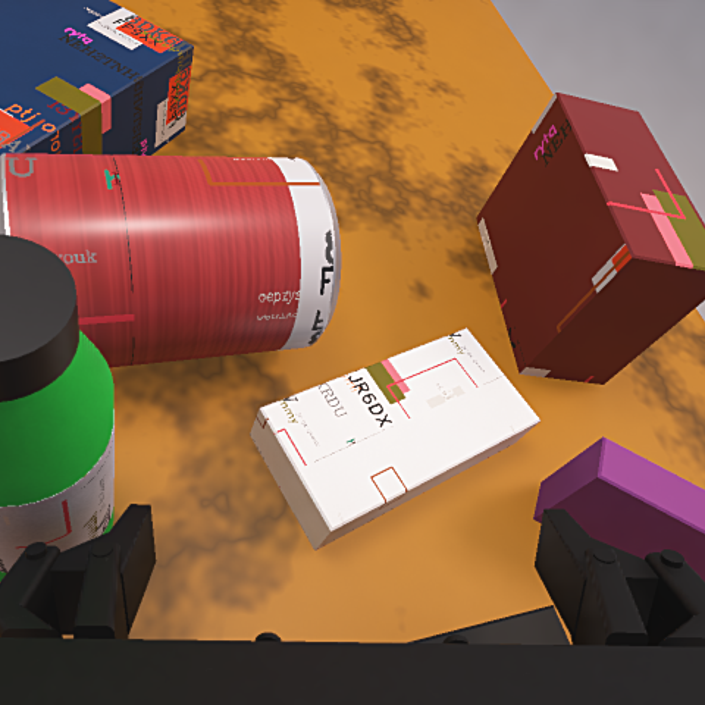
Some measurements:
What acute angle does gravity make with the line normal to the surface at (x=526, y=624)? 0 degrees
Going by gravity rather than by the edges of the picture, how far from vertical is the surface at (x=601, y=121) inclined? 90 degrees
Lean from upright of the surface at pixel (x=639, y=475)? 90 degrees
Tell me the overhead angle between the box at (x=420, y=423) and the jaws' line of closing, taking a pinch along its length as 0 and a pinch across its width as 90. 32 degrees
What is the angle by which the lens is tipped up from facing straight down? 40 degrees
